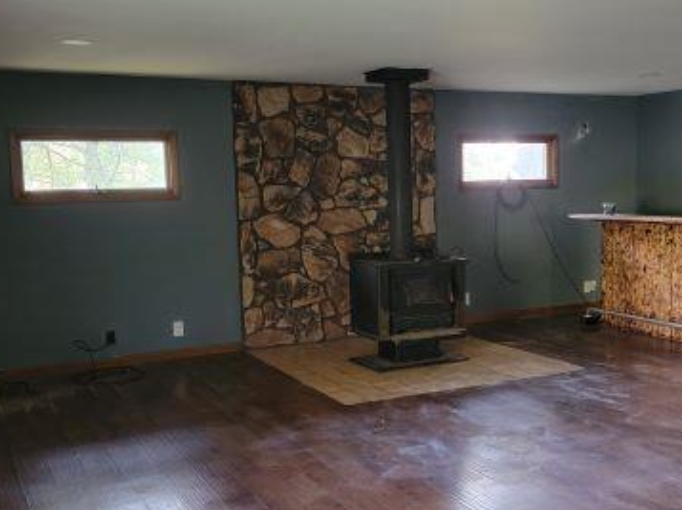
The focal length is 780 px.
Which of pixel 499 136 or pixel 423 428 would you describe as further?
pixel 499 136

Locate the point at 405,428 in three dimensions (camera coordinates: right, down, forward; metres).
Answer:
(0.37, 0.98, 4.36)

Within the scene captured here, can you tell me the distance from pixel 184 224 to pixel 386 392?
7.47 feet

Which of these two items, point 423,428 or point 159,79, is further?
point 159,79

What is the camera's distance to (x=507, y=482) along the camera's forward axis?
139 inches

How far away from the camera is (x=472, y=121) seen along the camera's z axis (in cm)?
737

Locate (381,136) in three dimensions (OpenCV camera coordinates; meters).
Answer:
(0.37, -1.07, 7.03)

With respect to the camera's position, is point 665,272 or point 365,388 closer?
point 365,388

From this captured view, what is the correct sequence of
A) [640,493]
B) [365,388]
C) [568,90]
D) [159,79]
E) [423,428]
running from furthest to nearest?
[568,90] → [159,79] → [365,388] → [423,428] → [640,493]

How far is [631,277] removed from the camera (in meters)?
6.90

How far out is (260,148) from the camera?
6542 millimetres

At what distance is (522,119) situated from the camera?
7.60 m

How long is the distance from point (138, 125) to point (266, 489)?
3504mm

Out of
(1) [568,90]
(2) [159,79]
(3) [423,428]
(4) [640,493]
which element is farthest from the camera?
(1) [568,90]

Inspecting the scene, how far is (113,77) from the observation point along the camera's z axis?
6.05 meters

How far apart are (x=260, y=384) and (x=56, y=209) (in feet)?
6.67

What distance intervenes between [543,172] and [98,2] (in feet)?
17.3

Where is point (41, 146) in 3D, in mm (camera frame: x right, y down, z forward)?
(-2193, -800, 5941)

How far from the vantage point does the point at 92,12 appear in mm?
3796

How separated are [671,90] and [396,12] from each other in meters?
4.90

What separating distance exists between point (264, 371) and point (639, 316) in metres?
3.39

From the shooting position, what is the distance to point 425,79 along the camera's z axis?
596cm

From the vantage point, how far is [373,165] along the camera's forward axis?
7.01 m
